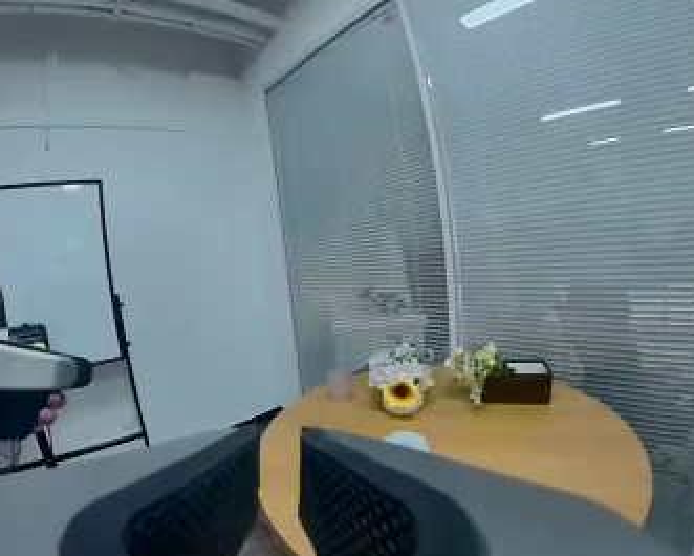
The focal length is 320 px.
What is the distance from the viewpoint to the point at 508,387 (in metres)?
0.931

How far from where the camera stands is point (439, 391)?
1.069 m

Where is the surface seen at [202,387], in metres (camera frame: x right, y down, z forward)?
(-0.919, 0.720, 1.847)

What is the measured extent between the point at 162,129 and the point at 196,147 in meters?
0.253

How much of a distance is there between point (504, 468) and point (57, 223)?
6.197 feet

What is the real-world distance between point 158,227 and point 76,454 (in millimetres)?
1395

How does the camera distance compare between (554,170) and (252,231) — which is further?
(252,231)

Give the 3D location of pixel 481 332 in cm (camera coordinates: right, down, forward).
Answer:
(55.6, 22.1, 129.1)

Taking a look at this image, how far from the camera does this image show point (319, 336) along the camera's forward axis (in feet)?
6.524

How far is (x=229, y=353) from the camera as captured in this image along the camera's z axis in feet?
6.538

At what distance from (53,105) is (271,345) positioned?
214.4 cm

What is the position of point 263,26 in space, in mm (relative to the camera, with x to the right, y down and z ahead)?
(-486, -1688, 1736)

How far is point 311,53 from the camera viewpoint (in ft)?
5.279

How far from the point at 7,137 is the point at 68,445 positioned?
179.4cm

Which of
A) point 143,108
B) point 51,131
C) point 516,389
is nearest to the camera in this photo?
point 516,389

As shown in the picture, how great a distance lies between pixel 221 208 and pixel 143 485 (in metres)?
2.137

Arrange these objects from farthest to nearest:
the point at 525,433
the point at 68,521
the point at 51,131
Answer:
the point at 51,131, the point at 525,433, the point at 68,521

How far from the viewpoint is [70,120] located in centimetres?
128.0

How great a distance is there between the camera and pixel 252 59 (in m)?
1.988

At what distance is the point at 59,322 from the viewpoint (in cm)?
109.8

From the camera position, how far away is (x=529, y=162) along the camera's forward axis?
106.6cm

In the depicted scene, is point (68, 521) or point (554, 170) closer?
point (68, 521)

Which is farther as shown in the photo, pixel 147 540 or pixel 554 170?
pixel 554 170
